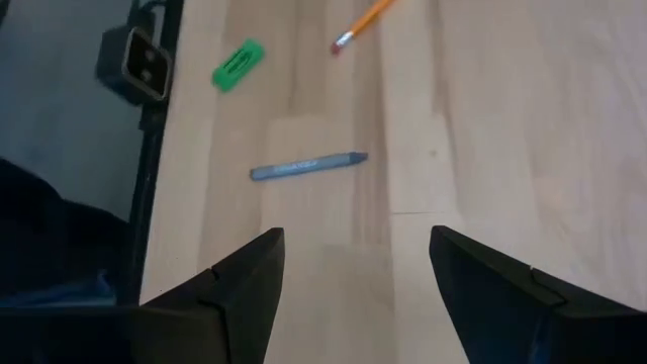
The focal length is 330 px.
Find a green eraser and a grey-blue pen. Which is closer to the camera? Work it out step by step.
Green eraser: at (246, 57), depth ≈ 27.5 cm
Grey-blue pen: at (342, 160), depth ≈ 23.7 cm
Comparison: 23.7 < 27.5
Answer: grey-blue pen
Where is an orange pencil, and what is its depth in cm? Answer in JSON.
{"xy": [347, 36], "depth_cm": 26.3}
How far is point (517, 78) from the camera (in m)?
0.24
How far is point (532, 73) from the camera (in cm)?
23.5
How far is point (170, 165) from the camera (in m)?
0.27
